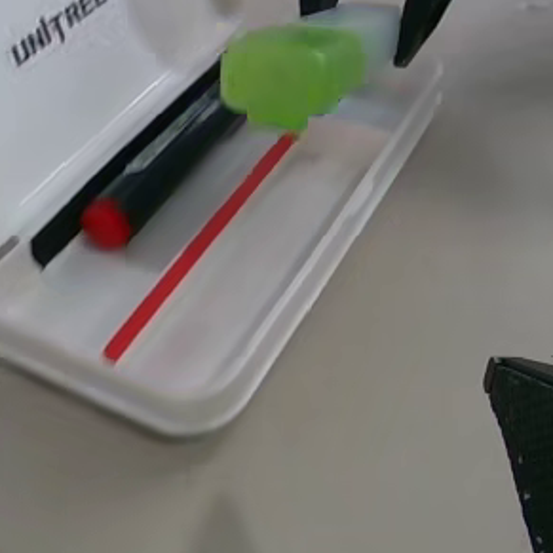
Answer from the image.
What is the longest measurement of the bright green cap near (286, 75)?
40 millimeters
Am I right that the bright green cap near (286, 75) is wider than 40 millimeters?
no
What depth would a depth sensor at the camera report for the bright green cap near (286, 75)?
199 millimeters
